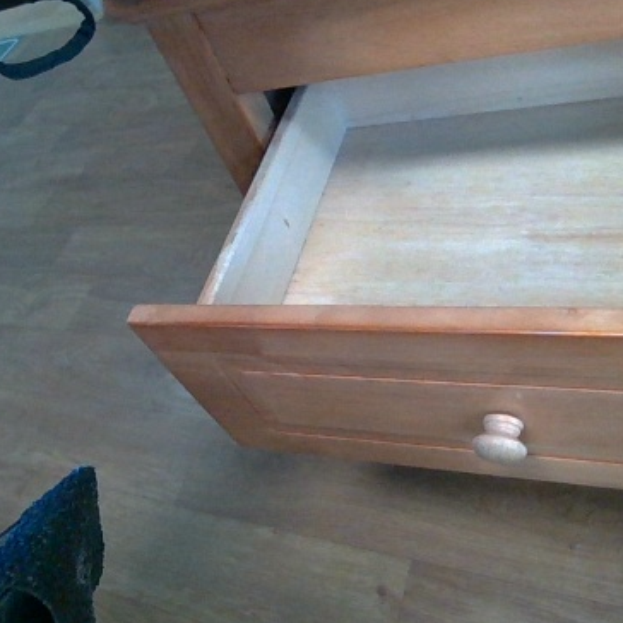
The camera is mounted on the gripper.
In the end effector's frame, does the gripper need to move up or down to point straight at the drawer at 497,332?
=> Down
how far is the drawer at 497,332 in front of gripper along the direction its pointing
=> Approx. 6.3 inches
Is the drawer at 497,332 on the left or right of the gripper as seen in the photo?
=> Right
